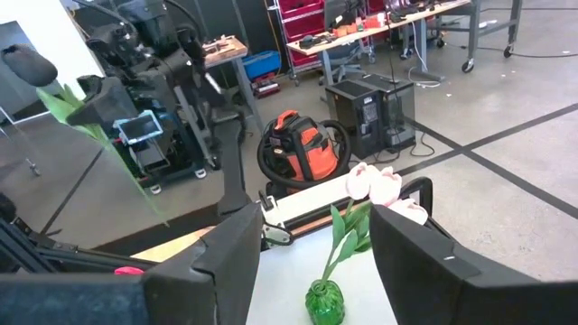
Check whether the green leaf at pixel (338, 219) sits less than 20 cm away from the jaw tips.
No

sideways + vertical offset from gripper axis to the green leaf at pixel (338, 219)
Right 5.0 cm / down 14.1 cm

